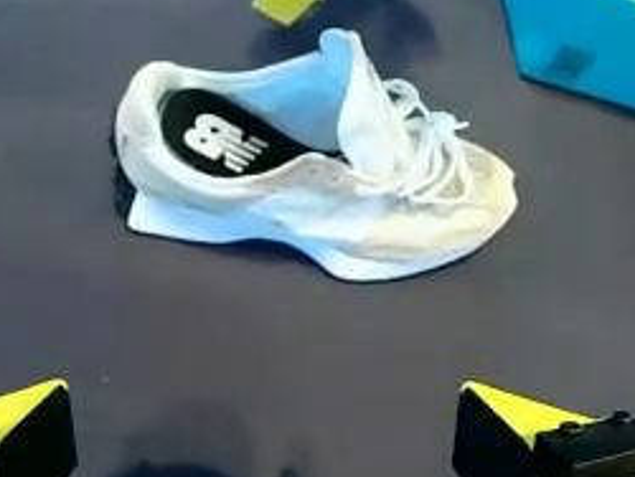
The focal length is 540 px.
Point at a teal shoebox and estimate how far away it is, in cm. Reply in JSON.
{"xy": [613, 6], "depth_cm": 37.7}
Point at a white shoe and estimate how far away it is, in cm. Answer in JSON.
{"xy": [364, 186], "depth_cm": 31.5}
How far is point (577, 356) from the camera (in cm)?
36.9
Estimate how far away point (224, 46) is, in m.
0.460
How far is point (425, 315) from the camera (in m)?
0.373
